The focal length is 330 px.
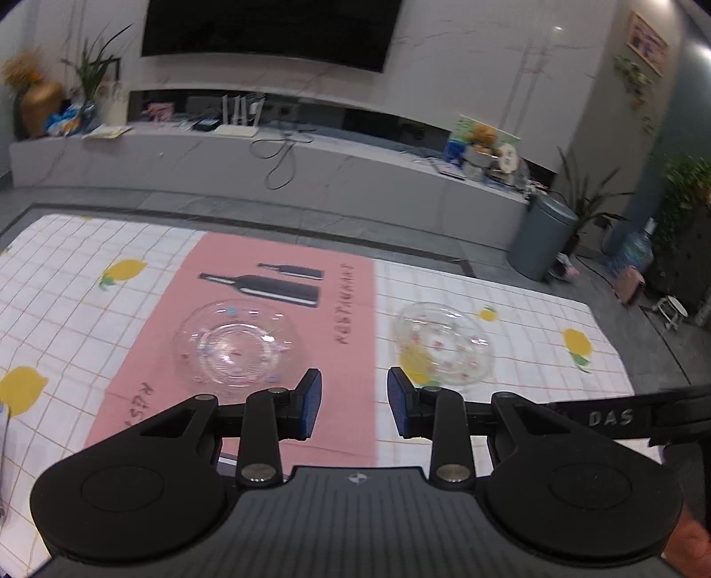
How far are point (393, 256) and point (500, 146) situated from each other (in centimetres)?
88.5

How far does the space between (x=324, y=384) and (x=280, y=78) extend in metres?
1.548

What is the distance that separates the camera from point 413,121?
154.2cm

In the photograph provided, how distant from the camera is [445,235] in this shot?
1655mm

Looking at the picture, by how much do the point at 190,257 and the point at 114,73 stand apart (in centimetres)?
173.0

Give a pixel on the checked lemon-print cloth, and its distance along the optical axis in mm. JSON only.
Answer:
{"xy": [533, 311], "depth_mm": 574}

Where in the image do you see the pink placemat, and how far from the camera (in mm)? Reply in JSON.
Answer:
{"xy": [285, 311], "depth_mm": 429}

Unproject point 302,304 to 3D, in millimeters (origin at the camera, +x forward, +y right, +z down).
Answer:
(448, -73, 11)

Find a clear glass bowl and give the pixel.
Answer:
(442, 343)

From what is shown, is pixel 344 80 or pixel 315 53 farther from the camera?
pixel 344 80

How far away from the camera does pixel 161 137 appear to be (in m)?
1.224

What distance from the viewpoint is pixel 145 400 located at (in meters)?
0.284

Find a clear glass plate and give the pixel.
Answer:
(238,345)

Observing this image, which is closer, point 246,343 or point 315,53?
point 246,343

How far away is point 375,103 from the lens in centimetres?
144.9

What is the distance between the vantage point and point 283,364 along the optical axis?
368 millimetres

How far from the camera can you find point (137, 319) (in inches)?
14.04

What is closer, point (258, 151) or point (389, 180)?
point (258, 151)

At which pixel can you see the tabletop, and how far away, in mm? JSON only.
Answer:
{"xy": [511, 320], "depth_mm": 535}

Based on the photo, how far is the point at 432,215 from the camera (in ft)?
5.186

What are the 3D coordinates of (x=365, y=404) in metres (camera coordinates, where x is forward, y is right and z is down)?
(0.353, 0.010, 0.119)

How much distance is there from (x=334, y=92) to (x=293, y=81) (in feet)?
0.691
